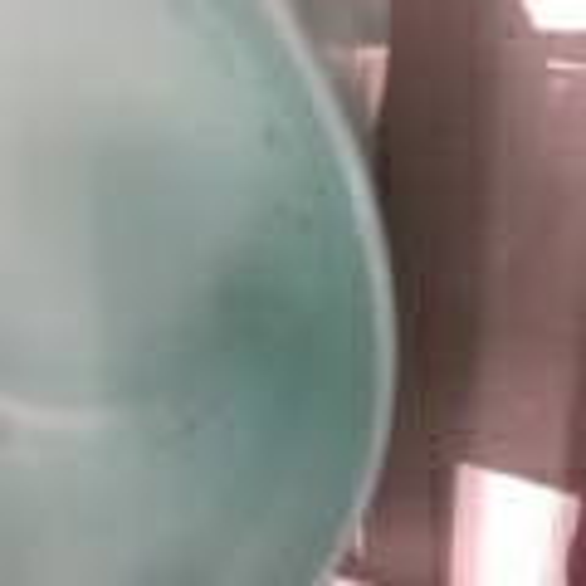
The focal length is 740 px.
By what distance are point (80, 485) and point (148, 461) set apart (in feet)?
0.05

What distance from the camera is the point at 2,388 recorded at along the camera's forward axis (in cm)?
14.8

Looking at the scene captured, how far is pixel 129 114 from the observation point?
12.2 centimetres

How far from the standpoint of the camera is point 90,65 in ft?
0.40

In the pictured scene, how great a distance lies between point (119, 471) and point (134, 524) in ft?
0.04

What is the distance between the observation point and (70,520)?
139 mm

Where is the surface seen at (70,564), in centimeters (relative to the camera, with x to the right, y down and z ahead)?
(-4.4, 4.4, 13.3)

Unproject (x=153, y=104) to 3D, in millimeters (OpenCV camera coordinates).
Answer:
(-26, -34, 120)

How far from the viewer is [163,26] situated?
11.4 cm

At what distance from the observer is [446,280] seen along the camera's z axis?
0.14 meters

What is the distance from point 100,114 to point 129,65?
0.034 feet

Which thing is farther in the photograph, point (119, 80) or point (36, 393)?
point (36, 393)

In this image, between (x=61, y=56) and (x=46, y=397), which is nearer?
(x=61, y=56)

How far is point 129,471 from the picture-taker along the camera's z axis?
14.0 centimetres

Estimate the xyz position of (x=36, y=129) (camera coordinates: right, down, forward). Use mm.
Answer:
(-48, -32, 128)

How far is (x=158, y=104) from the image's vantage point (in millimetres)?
120

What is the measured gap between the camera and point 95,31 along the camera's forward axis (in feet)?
0.39

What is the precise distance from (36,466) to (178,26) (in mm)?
86
